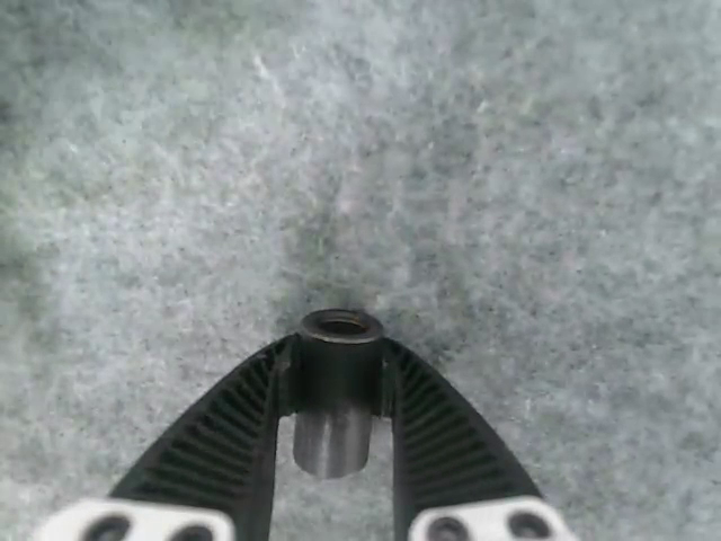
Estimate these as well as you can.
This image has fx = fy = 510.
Q: Less than 19 cm between the lens and the held sleeve near (x=335, y=395)? Answer yes or no.
A: Yes
Q: Less than 20 cm from the camera: is that where the spot at (x=337, y=89) is? Answer yes or no.
A: Yes
Q: How far into the scene is the spot at (x=260, y=327), counting from the camera, in cm? Number only.
A: 12.5
